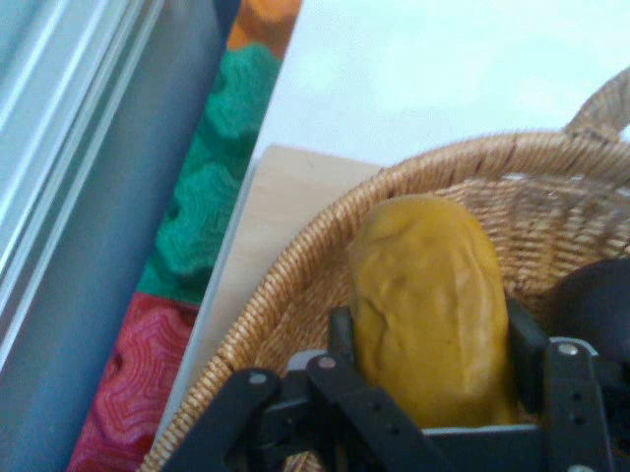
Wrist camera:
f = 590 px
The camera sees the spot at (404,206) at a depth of 18.2 cm.
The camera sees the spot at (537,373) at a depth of 14.4 cm.
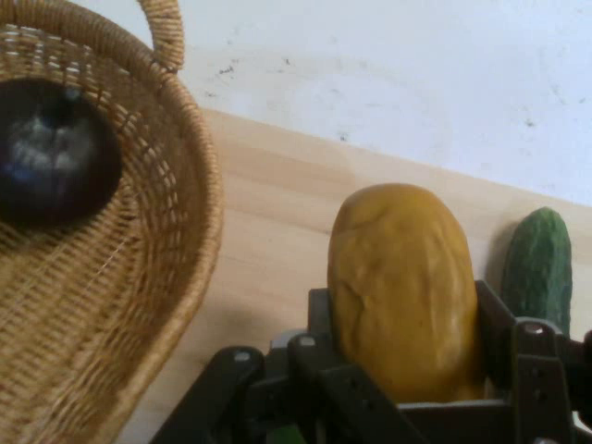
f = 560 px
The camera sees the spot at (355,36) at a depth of 46.1 cm.
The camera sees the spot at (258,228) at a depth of 36.5 cm.
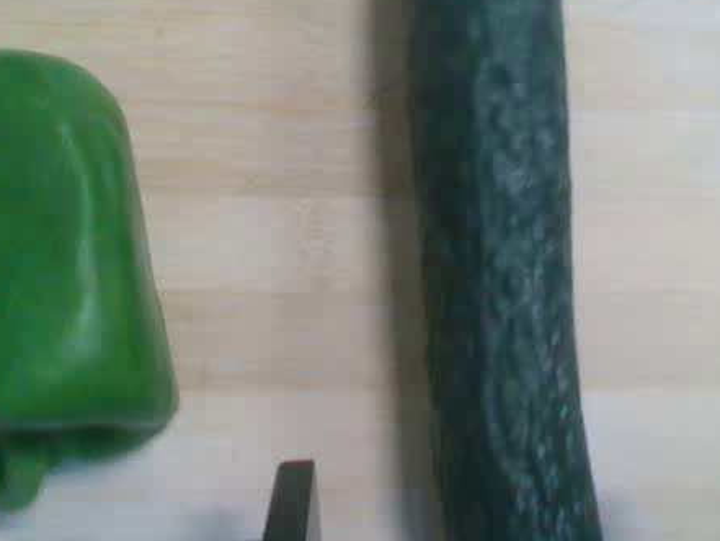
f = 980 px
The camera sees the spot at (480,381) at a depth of 21.1 cm.
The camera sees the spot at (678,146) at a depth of 26.7 cm.
